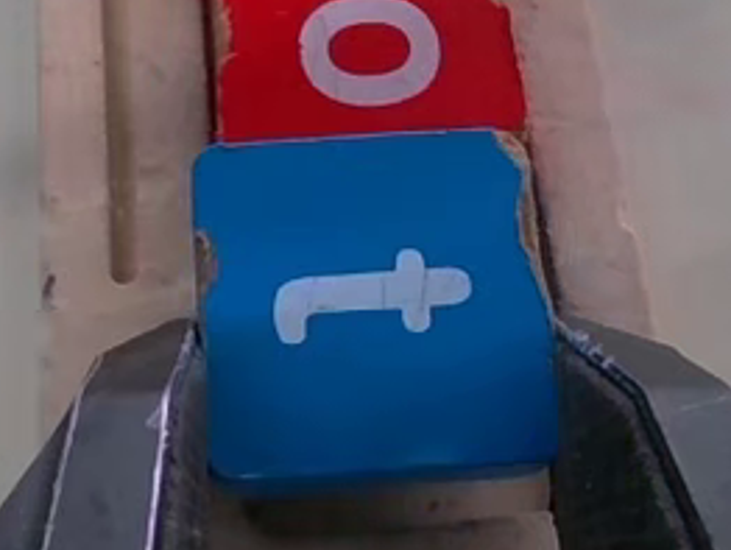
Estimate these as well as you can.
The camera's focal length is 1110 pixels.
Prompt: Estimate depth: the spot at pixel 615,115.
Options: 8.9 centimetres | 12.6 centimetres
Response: 12.6 centimetres

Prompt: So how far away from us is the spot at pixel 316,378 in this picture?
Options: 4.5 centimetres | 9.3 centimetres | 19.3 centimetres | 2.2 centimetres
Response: 9.3 centimetres

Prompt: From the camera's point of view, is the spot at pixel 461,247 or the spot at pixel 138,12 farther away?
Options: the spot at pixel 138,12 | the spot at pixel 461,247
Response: the spot at pixel 138,12

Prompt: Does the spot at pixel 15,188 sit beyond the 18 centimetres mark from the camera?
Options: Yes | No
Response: No

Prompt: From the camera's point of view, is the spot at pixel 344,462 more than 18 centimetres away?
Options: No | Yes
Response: No

